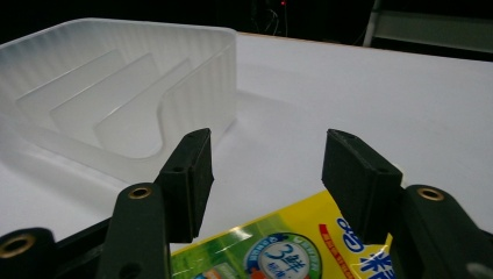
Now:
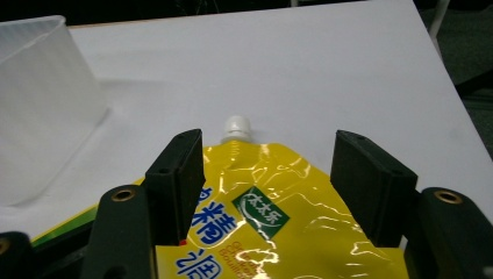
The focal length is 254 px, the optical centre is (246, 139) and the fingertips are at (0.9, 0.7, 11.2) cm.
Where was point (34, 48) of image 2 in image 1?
[219, 57]
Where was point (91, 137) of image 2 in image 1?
[219, 143]
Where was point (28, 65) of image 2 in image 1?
[211, 71]
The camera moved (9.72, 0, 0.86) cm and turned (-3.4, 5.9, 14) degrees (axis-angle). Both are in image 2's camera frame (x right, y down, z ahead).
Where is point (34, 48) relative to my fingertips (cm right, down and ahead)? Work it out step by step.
In image 1: (219, 57)
Lens distortion: small
Without the rotation = (219, 57) rotated by (3.4, -5.9, -14) degrees = (170, 51)
Parallax in x = 170 - 34 = 136 px
Pixels from centre = 170 - 246 = -76 px
Depth = (focal length * move right - pixels from centre * move ahead) / parallax = (254 * 9.72 - (-76) * 0.86) / 136 = (2468.88 - (-65.36)) / 136 = 2534.24 / 136 = 18.6 cm
Right of the camera ≈ -15.7 cm
Down from the camera ≈ -6.8 cm
From the fingertips = (right, down, depth) - fingertips = (-15.7, -6.8, 18.6) - (0.9, 0.7, 11.2) = (-16.6, -7.5, 7.4) cm
Would closing now pinch that exact spot? no
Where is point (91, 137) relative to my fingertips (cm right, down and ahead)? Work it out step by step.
In image 1: (219, 143)
Lens distortion: small
Without the rotation = (219, 143) rotated by (3.4, -5.9, -14) degrees = (192, 138)
Parallax in x = 192 - 91 = 101 px
Pixels from centre = 192 - 246 = -54 px
Depth = (focal length * move right - pixels from centre * move ahead) / parallax = (254 * 9.72 - (-54) * 0.86) / 101 = (2468.88 - (-46.44)) / 101 = 2515.32 / 101 = 24.9 cm
Right of the camera ≈ -15.3 cm
Down from the camera ≈ -0.1 cm
From the fingertips = (right, down, depth) - fingertips = (-15.3, -0.1, 24.9) - (0.9, 0.7, 11.2) = (-16.2, -0.8, 13.7) cm
Would closing now pinch that exact spot? no
